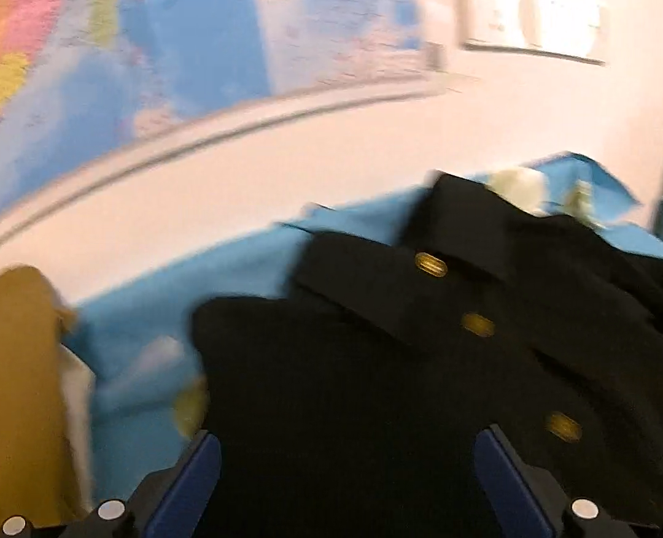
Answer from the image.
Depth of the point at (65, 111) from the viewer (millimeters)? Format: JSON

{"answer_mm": 206}

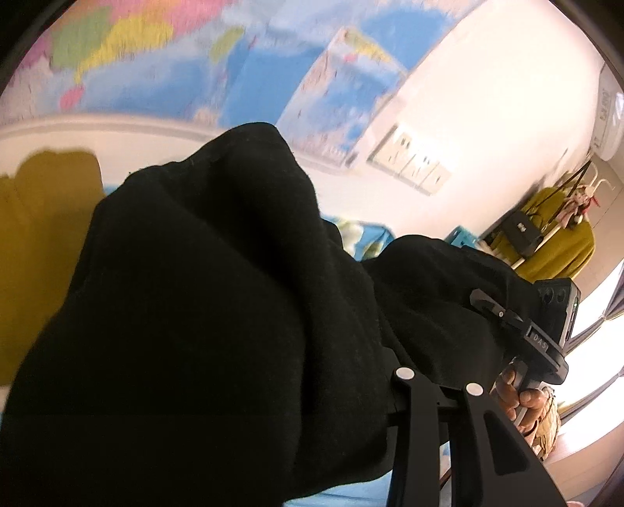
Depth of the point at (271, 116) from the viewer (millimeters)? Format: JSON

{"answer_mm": 278}

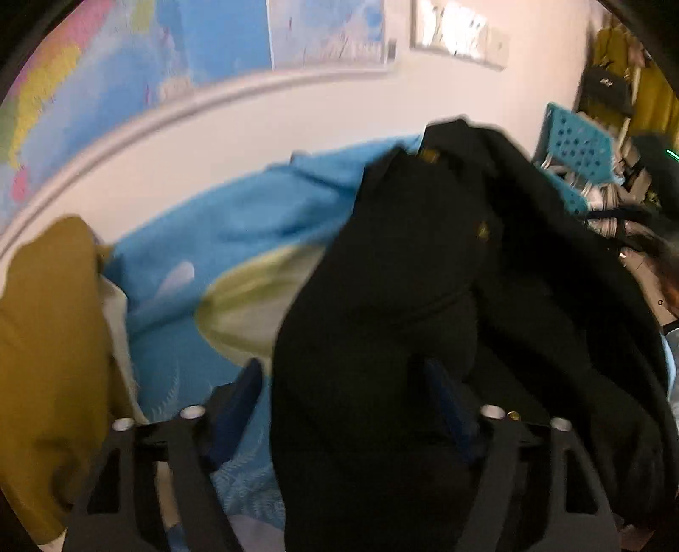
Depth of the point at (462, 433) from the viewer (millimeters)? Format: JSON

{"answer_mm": 64}

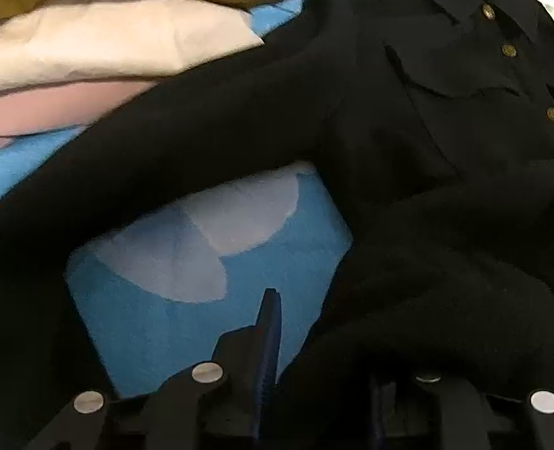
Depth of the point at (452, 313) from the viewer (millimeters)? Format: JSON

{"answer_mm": 91}

